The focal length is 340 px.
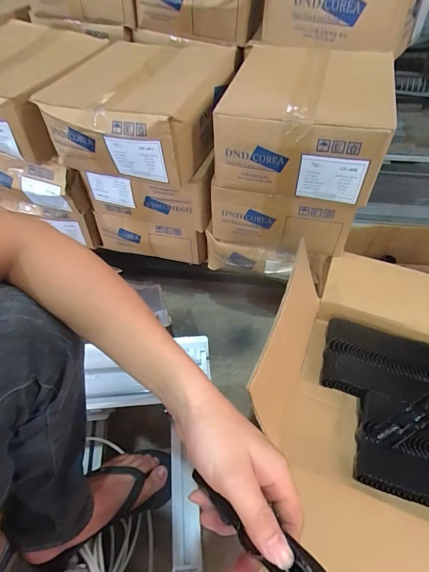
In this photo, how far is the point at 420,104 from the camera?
199.5cm

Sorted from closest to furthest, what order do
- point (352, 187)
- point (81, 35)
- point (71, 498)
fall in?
1. point (71, 498)
2. point (352, 187)
3. point (81, 35)

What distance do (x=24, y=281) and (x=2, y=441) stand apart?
0.160 m

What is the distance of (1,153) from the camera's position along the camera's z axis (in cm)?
73.0

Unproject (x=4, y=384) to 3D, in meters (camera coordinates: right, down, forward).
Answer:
(-0.189, 0.088, 0.309)

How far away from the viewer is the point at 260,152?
1.836ft

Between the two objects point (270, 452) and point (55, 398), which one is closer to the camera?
point (270, 452)

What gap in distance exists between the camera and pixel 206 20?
81.3 cm

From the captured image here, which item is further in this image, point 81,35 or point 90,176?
point 81,35

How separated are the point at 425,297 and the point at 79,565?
0.734m

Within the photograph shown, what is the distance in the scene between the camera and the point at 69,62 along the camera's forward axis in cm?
88.5

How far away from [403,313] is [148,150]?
536mm

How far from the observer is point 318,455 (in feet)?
1.682

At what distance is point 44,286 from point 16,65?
90.3cm

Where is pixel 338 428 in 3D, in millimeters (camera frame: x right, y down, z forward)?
(194, 223, 540)

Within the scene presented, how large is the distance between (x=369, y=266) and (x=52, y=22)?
980 mm

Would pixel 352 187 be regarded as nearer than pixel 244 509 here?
No

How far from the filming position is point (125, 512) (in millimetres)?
570

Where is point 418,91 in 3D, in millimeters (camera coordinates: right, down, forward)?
(1175, -1122, 1986)

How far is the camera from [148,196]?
2.349ft

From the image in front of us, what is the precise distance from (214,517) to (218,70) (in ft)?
2.899

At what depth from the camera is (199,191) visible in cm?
66.8

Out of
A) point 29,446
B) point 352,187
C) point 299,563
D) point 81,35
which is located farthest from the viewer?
point 81,35
